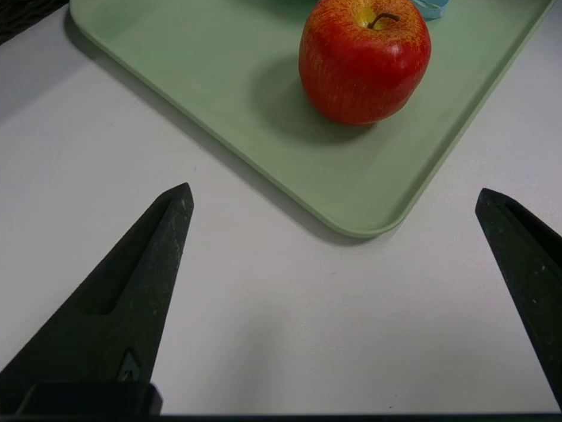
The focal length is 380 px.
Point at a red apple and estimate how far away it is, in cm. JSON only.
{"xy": [365, 58], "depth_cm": 20.5}
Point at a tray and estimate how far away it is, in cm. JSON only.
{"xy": [222, 82], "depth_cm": 26.1}
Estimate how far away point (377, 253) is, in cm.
23.6
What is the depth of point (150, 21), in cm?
27.0
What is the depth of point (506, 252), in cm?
10.6
